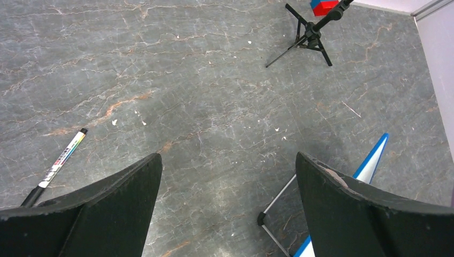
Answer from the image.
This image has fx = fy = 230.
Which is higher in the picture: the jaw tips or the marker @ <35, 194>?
the jaw tips

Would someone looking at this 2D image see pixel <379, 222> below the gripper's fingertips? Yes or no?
yes

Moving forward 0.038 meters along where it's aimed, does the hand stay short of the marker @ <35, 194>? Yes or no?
yes

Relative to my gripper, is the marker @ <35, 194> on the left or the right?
left

